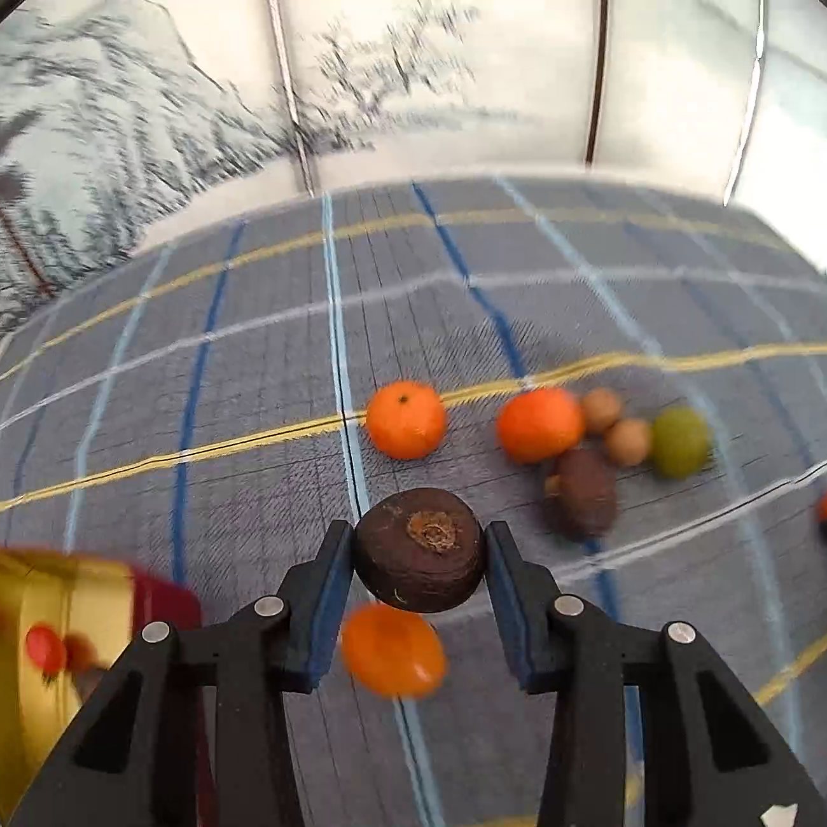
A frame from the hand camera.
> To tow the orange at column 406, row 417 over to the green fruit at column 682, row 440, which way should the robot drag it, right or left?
right
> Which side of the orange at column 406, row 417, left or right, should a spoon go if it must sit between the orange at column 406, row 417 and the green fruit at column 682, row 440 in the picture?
right
